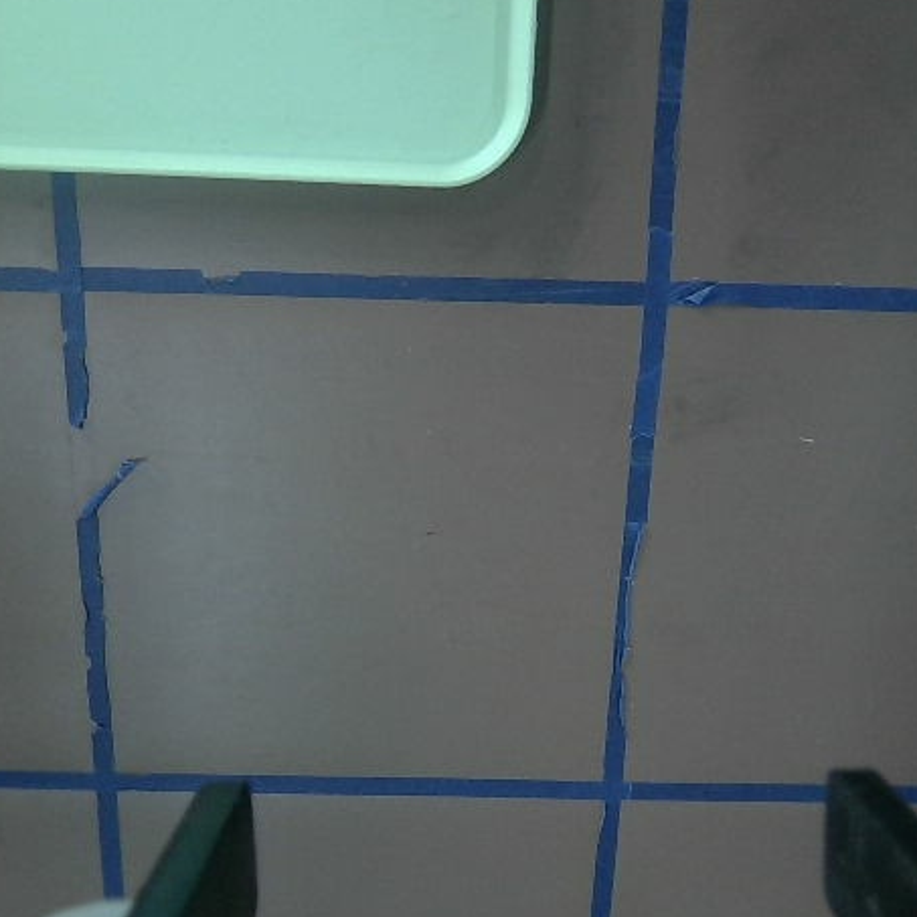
For the hand to aim right at the green tray located at (326,75), up or down according to its camera?
[A] up
[B] down
A
if the hand moves 30 centimetres straight ahead, does it still fall short of the green tray located at (326,75)
[A] Yes
[B] No
B
am i left of the green tray located at (326,75)
[A] No
[B] Yes
A
